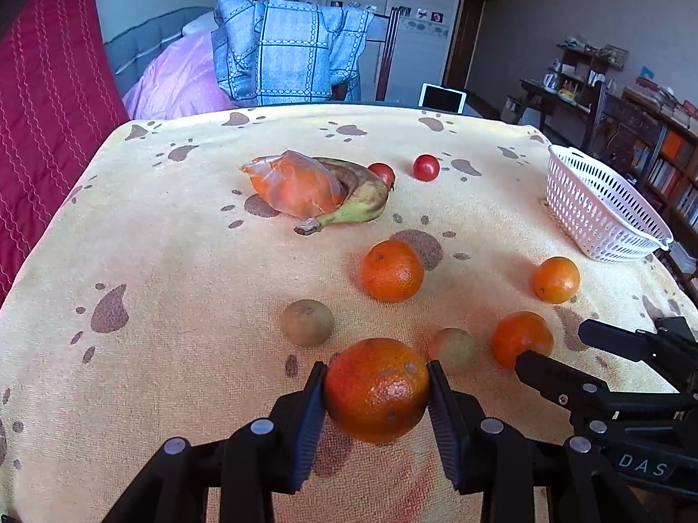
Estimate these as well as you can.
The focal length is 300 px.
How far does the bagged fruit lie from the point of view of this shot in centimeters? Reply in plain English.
Maybe 20.2 cm.

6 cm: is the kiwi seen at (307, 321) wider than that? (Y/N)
N

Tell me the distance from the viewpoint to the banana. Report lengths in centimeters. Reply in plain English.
Roughly 22.0 cm from the viewpoint.

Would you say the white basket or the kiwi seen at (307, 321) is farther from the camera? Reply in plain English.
The white basket, it's more distant.

